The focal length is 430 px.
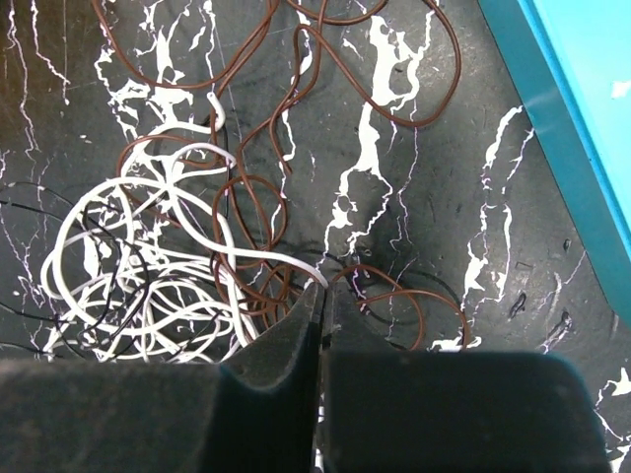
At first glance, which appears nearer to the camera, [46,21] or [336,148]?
[336,148]

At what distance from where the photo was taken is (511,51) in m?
0.148

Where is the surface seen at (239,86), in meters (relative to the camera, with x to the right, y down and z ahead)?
(-0.034, -0.067, 0.194)

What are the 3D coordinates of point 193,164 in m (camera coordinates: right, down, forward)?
(-0.058, -0.035, 0.210)

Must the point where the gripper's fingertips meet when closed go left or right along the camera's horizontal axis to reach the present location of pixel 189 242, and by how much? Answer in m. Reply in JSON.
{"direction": "left", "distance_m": 0.067}

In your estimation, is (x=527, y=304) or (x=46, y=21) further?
(x=46, y=21)

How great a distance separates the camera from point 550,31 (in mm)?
107

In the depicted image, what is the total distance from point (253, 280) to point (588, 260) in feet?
0.506

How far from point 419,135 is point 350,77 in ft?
0.124

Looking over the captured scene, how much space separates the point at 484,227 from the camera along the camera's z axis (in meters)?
0.180

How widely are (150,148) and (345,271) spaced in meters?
0.112

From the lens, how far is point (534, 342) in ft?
0.616

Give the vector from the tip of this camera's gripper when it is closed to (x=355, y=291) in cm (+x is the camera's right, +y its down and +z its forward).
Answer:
(1.6, 0.7, 5.6)

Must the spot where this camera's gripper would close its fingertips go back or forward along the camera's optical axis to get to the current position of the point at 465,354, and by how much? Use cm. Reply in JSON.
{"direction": "back", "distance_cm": 11.6}

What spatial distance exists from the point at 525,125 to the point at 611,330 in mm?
98

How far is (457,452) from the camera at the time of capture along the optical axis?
2.9 centimetres

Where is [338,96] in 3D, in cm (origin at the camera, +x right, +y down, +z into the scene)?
(1.0, -6.0, 18.3)

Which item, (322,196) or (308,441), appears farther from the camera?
(322,196)

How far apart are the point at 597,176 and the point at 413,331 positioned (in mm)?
112

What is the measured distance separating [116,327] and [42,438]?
242mm

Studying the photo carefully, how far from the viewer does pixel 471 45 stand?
16.3cm

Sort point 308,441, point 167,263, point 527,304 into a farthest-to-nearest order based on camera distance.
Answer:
1. point 167,263
2. point 527,304
3. point 308,441

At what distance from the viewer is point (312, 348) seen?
9.0 centimetres

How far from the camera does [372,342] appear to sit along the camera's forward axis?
0.288ft

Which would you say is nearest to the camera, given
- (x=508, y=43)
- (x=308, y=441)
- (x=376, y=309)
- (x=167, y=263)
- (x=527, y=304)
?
(x=308, y=441)

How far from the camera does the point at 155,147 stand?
0.213 meters

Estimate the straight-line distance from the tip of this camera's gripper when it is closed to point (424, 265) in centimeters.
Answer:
6.4
